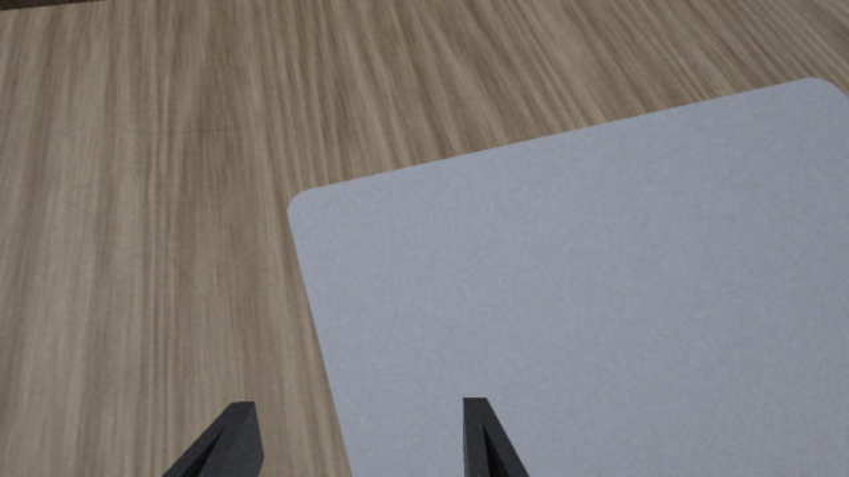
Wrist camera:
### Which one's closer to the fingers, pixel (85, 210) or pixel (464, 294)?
pixel (464, 294)

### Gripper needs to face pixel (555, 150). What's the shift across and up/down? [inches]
right 3.1 inches; up 0.2 inches

